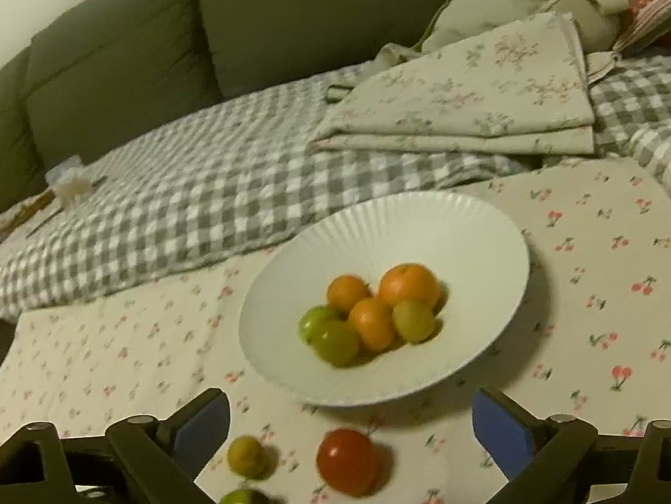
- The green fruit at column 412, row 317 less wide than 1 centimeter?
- No
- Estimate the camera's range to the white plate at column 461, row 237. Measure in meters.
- About 0.350 meters
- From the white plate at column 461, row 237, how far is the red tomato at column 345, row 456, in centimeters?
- About 19.0 centimeters
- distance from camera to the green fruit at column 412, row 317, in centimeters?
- About 29.7 centimeters
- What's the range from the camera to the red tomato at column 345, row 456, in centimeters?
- About 24.0 centimeters
